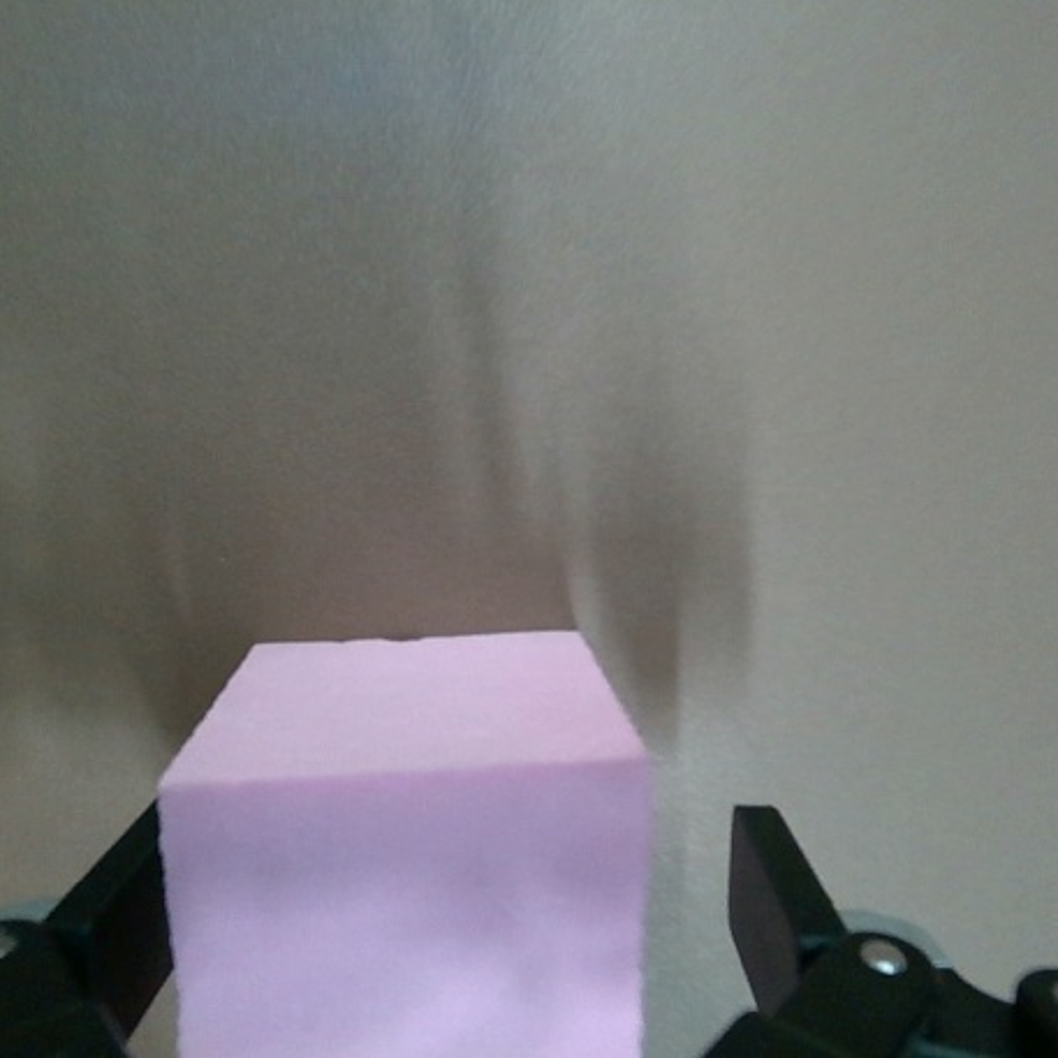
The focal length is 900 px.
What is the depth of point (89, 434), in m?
0.158
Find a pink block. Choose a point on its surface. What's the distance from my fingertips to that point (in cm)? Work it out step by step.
Where the fingertips would meet: pixel (469, 851), depth ≈ 16.4 cm
Pink block: pixel (408, 825), depth ≈ 11.0 cm
Ahead = object depth - fingertip depth = 11.0 - 16.4 = -5.4 cm
Right of the fingertips ≈ -0.4 cm
Down from the fingertips ≈ -2.4 cm
Straight-line distance = √(ahead² + right² + down²) = √((-5.4)² + (-0.4)² + (-2.4)²) = 5.9 cm
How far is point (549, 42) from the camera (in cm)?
15.7
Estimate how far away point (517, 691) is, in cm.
13.9
